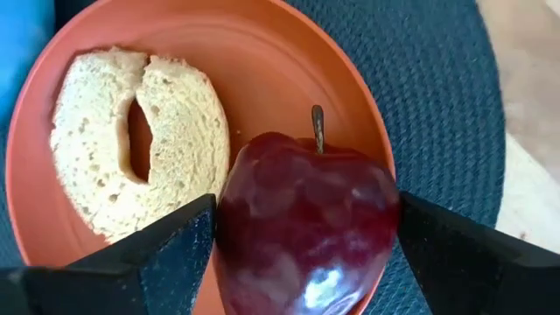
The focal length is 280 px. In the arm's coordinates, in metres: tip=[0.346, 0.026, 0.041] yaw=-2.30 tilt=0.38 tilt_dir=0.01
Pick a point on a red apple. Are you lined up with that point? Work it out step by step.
Red apple: at (306, 210)
Where the gripper would land: (305, 203)
Offset right in the image ≈ 0.004 m
Offset up in the image ≈ 0.004 m
Image right, in the arm's axes = (cos(yaw), sin(yaw)) = (cos(-2.30), sin(-2.30)) = (-0.666, -0.746)
Image up, in the arm's axes = (-sin(yaw), cos(yaw)) = (0.746, -0.666)
Move = offset right × image right + offset up × image up = 0.004 × (-0.666, -0.746) + 0.004 × (0.746, -0.666) = (0.000, -0.006) m
New position = tip + move = (0.346, 0.026) + (0.000, -0.006) = (0.346, 0.020) m
Distance to move = √(0.000² + (-0.006)²) = 0.006 m
Lined up (within 0.02 m)? 0.006 < 0.02, so yes
